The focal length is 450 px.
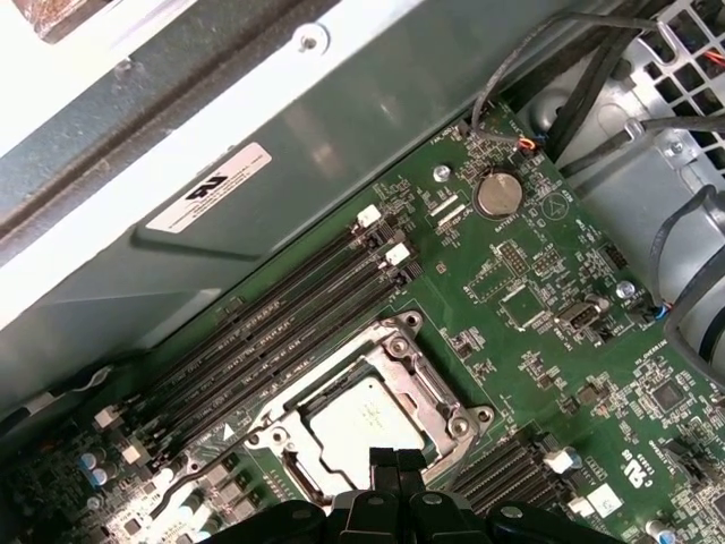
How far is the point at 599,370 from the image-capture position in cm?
20.7

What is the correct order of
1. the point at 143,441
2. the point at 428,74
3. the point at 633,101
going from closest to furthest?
the point at 428,74
the point at 143,441
the point at 633,101

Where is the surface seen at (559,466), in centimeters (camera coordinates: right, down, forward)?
(8.4, 8.0, 18.9)

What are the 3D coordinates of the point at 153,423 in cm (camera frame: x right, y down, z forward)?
(-9.9, 6.8, 21.0)

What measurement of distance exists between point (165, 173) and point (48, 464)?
0.224 meters

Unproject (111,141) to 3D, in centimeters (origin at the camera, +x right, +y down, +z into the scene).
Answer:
(-3.5, -1.9, 6.1)

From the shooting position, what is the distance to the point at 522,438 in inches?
8.13

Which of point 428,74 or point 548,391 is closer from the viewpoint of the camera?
point 428,74

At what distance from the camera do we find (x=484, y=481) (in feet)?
0.676

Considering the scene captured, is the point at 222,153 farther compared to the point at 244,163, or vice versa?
the point at 244,163

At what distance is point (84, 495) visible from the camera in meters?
0.215

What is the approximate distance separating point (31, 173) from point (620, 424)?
236 mm

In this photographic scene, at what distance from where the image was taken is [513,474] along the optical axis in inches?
8.05

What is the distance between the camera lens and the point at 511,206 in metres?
0.202

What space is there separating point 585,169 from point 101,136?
219 mm

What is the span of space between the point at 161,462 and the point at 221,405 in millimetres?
36

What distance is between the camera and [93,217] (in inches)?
2.48

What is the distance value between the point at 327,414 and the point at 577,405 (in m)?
0.116

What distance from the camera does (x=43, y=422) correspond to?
0.648 feet

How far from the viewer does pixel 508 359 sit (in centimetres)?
20.8

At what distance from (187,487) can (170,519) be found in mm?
18

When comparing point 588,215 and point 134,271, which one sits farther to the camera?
point 588,215

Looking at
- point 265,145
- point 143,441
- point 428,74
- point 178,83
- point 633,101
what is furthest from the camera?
point 633,101
